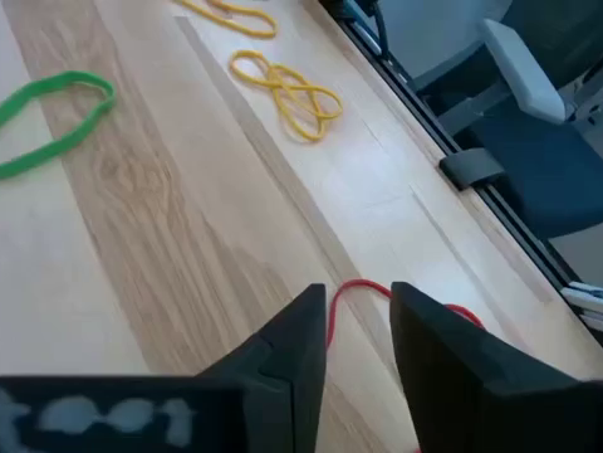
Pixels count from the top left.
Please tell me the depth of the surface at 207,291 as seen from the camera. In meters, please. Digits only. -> 0.168
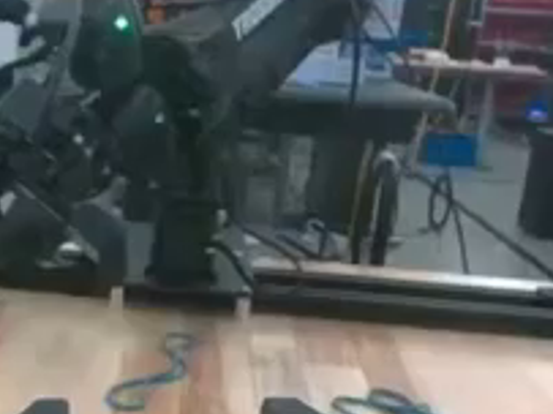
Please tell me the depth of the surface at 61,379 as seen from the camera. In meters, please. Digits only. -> 0.580
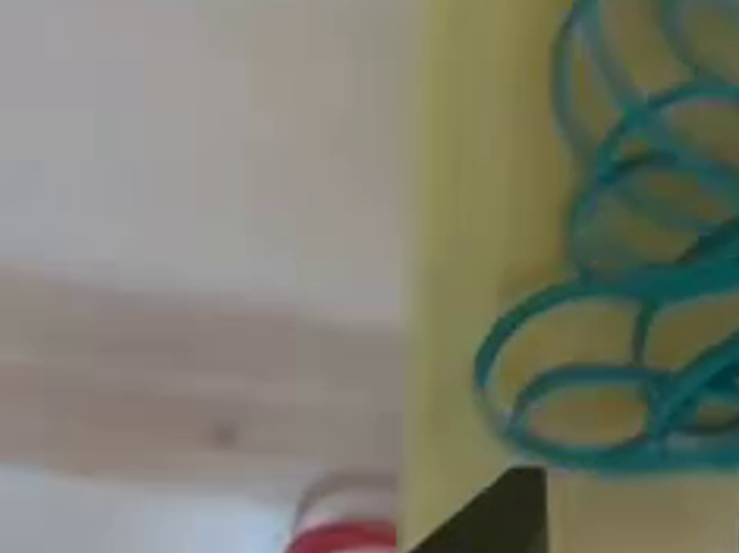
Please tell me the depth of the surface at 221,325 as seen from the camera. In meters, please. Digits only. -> 0.171
